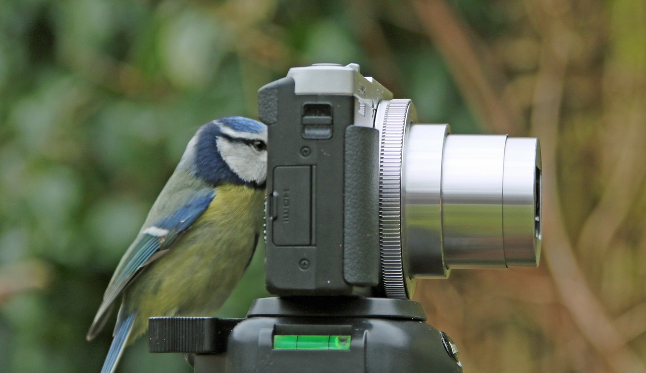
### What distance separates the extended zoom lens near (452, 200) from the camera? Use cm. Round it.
32 cm

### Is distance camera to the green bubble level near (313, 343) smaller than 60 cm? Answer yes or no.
yes

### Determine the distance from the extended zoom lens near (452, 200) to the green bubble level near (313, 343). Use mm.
58 mm

